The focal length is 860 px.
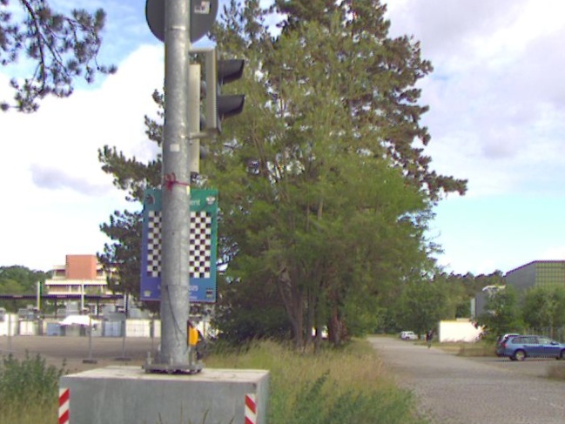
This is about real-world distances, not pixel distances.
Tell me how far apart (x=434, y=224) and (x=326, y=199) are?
6222 mm

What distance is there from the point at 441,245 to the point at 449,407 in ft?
60.2

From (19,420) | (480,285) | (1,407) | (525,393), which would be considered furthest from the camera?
(480,285)

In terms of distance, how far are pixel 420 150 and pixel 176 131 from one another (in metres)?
44.2

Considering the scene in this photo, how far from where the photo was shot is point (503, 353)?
52358 mm

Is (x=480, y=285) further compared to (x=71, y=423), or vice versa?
(x=480, y=285)

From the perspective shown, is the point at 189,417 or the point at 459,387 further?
the point at 459,387

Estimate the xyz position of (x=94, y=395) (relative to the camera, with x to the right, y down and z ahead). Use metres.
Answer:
(-1.32, 1.23, 5.85)

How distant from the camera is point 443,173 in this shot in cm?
4862

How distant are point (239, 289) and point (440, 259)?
879 cm

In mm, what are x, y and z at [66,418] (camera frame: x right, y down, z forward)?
(-1517, 1387, 5846)

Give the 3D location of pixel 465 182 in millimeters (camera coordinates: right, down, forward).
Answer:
(9943, -1453, 49461)

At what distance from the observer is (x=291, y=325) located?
3887cm

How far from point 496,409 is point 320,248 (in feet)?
60.2

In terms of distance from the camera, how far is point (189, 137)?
263 inches

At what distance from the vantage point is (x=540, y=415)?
15633mm

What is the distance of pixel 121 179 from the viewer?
4475cm

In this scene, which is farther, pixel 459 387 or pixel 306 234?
pixel 306 234

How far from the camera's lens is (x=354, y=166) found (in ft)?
112

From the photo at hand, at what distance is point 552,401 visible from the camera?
60.7 ft

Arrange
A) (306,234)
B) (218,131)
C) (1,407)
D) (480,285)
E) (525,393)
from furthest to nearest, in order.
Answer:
(480,285), (306,234), (525,393), (1,407), (218,131)

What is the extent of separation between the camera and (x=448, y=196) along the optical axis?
48.9 meters

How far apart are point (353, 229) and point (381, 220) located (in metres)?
1.55
